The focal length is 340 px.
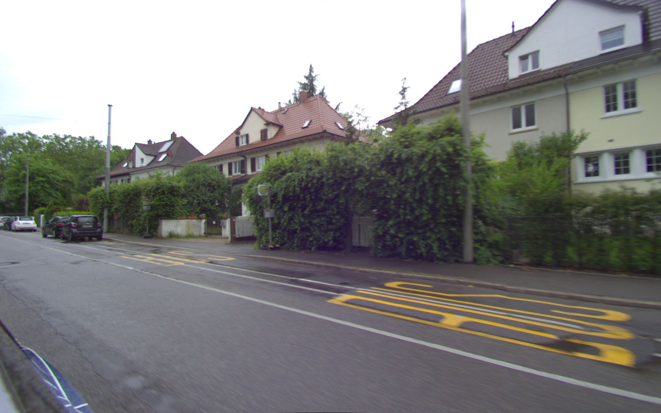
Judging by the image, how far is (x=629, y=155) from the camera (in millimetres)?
14946

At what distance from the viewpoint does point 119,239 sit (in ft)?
70.4

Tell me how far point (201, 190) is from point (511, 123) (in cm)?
2222

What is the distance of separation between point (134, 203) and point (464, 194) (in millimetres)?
21751

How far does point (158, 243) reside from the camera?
18957 millimetres

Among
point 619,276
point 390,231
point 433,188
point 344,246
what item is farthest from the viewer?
point 344,246

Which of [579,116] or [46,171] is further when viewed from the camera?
[46,171]

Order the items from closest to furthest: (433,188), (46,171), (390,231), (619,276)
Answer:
(619,276) → (433,188) → (390,231) → (46,171)

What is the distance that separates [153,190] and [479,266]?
1903cm

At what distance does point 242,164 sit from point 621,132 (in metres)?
27.0

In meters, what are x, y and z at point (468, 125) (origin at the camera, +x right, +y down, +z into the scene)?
(3.76, -2.03, 9.03)

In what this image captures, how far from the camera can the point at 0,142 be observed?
68.7 m

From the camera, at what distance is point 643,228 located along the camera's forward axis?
7192 millimetres

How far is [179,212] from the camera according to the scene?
22170 millimetres

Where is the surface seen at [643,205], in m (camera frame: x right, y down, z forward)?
(6.71, 0.01, 7.25)

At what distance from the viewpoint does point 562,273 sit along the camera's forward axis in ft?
25.2

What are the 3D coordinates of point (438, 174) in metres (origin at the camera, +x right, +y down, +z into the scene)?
(2.98, -0.79, 9.10)

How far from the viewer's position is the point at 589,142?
14.7 metres

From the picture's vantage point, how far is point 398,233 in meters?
10.2

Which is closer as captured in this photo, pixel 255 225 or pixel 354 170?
pixel 354 170

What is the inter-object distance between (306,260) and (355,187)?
8.91 feet

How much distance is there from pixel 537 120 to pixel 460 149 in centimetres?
1281

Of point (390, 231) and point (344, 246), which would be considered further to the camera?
point (344, 246)
